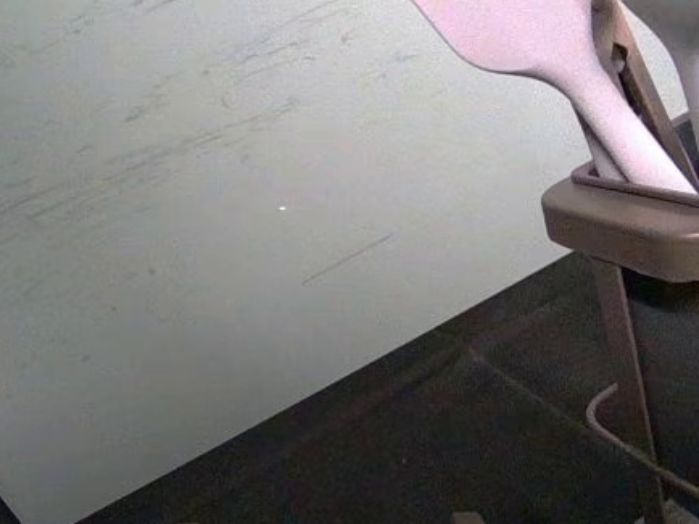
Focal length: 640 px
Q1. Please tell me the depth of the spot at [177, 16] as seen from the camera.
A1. Close to 616 mm.

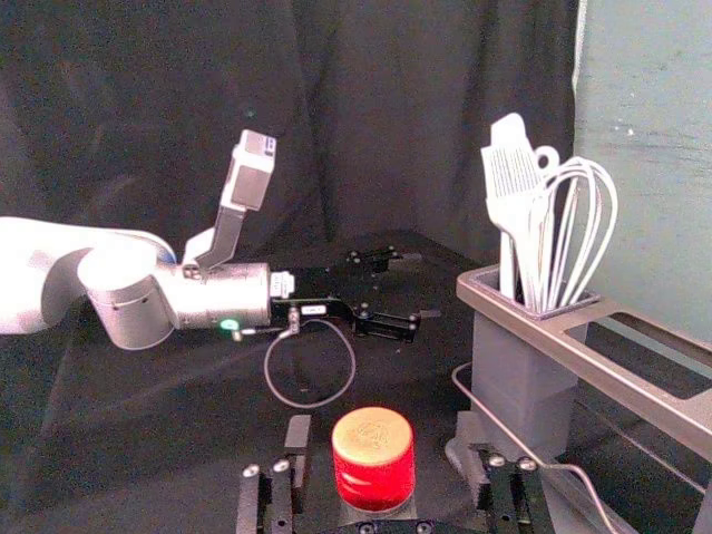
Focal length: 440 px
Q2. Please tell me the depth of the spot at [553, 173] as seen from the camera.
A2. Close to 241 mm.

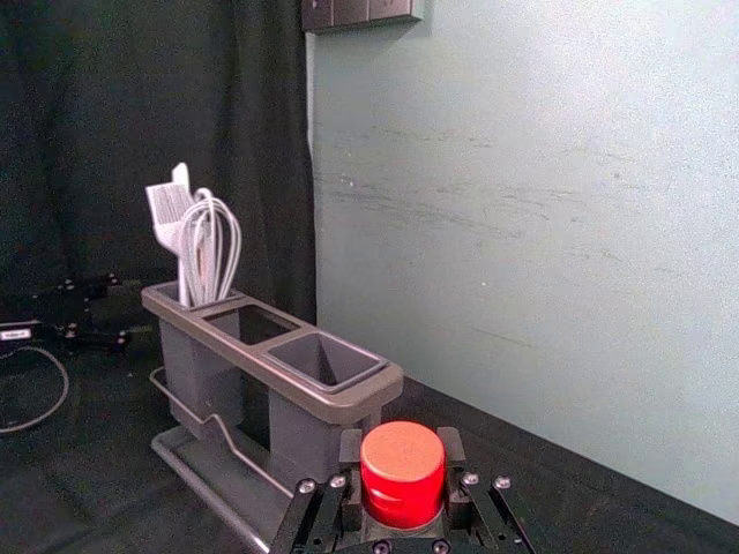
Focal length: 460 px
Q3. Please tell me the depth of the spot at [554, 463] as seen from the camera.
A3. Close to 437 mm.

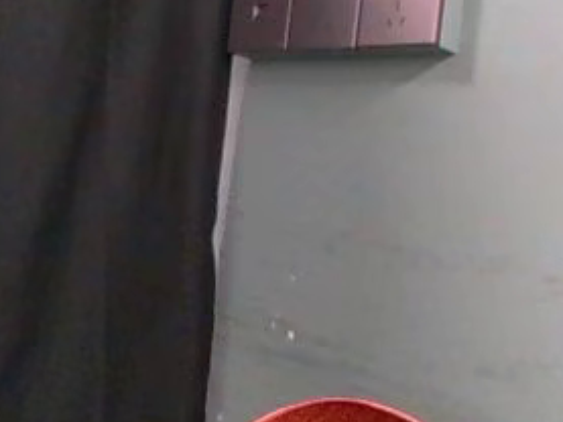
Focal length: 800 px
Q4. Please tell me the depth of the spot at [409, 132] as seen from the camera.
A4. Close to 768 mm.

